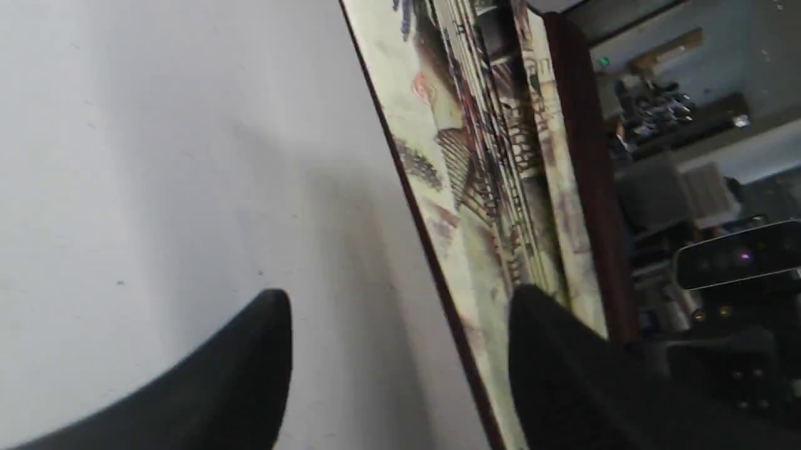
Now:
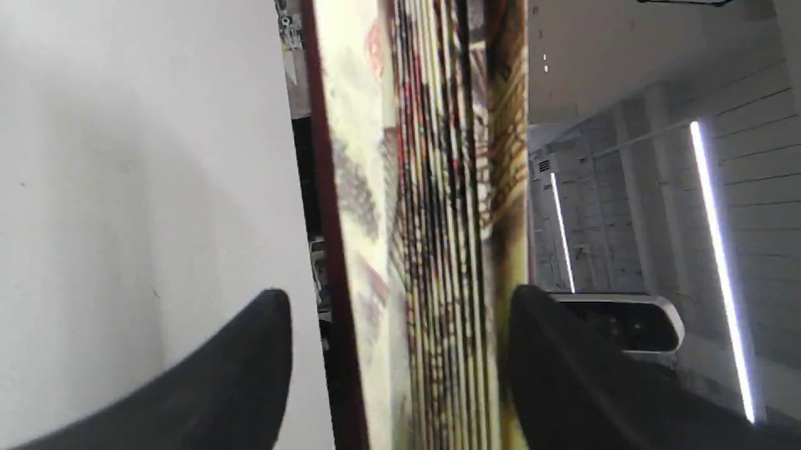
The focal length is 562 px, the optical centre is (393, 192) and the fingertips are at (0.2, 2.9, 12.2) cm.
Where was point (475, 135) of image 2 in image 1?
[505, 115]
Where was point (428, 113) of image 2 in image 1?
[478, 113]
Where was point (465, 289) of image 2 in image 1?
[519, 213]
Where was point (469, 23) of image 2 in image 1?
[488, 50]
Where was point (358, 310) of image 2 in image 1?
[431, 228]
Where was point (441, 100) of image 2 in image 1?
[483, 102]
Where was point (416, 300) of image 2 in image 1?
[496, 231]
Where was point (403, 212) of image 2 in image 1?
[478, 178]
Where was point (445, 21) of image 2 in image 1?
[476, 55]
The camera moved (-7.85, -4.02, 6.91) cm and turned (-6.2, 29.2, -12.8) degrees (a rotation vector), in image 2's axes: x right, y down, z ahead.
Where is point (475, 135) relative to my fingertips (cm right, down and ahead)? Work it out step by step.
In image 1: (505, 115)
Lens distortion: small
Corrected for the turn = (505, 115) rotated by (6.2, -29.2, 12.8) degrees = (235, 43)
Parallax in x = 235 - 475 = -240 px
Pixels from centre = 235 - 393 = -158 px
Depth = (focal length * move right - pixels from centre * move ahead) / parallax = (562 * (-7.85) - (-158) * 6.91) / (-240) = (-4411.7 - (-1091.78)) / (-240) = -3319.92 / (-240) = 13.8 cm
Right of the camera = (x - centre x) * depth / focal length = (475 - 393) * 13.8 / 562 = 2.0 cm
Down from the camera = (y - centre y) * depth / focal length = (135 - 192) * 13.8 / 562 = -1.4 cm
Offset = (right, down, depth) - fingertips = (2.0, -1.4, 13.8) - (0.2, 2.9, 12.2) = (1.8, -4.3, 1.6) cm
Would closing now pinch that exact spot? no
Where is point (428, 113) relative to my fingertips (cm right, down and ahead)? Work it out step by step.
In image 1: (478, 113)
Lens distortion: small
Corrected for the turn = (478, 113) rotated by (6.2, -29.2, 12.8) degrees = (207, 32)
Parallax in x = 207 - 428 = -221 px
Pixels from centre = 207 - 393 = -186 px
Depth = (focal length * move right - pixels from centre * move ahead) / parallax = (562 * (-7.85) - (-186) * 6.91) / (-221) = (-4411.7 - (-1285.26)) / (-221) = -3126.44 / (-221) = 14.1 cm
Right of the camera = (x - centre x) * depth / focal length = (428 - 393) * 14.1 / 562 = 0.9 cm
Down from the camera = (y - centre y) * depth / focal length = (113 - 192) * 14.1 / 562 = -2.0 cm
Offset = (right, down, depth) - fingertips = (0.9, -2.0, 14.1) - (0.2, 2.9, 12.2) = (0.7, -4.9, 1.9) cm
Would closing now pinch that exact spot? no
